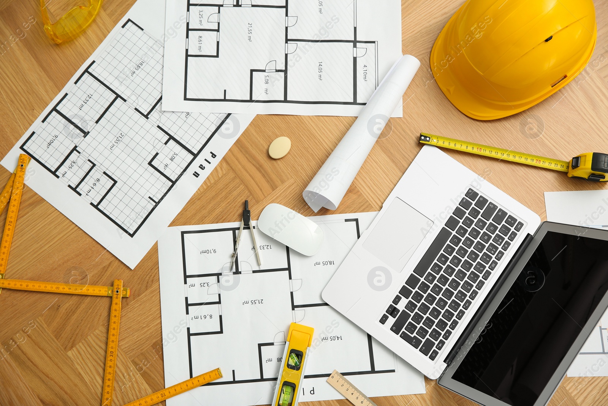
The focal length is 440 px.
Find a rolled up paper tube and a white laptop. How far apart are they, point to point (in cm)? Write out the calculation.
Rolled up paper tube: pixel (359, 139), depth ≈ 73.0 cm
White laptop: pixel (430, 260), depth ≈ 73.2 cm
Gap in the image plane ≈ 23.5 cm
Depth gap = 73.2 - 73.0 = 0.2 cm
Straight-line distance = √(gap in the image plane² + depth gap²) = √(23.5² + 0.2²) = 23.5 cm
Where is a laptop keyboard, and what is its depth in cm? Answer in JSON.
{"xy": [452, 274], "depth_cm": 72.9}
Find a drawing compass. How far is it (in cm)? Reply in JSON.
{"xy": [240, 232], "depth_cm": 74.3}
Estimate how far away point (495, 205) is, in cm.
74.9
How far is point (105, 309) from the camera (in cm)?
74.0
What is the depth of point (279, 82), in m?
0.771
